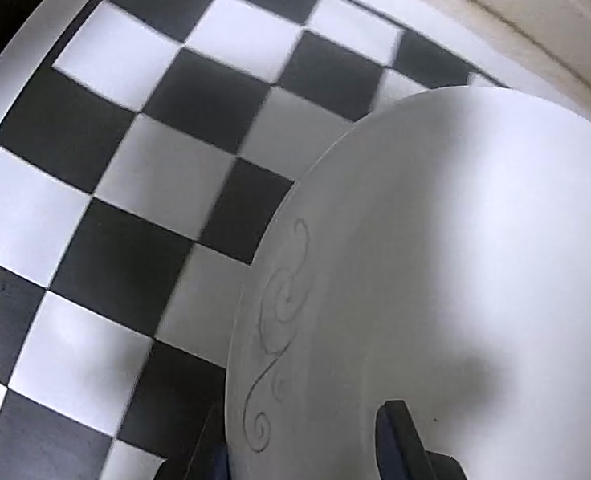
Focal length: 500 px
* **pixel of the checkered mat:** (112, 239)
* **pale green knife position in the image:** Not in view.
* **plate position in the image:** (473, 351)
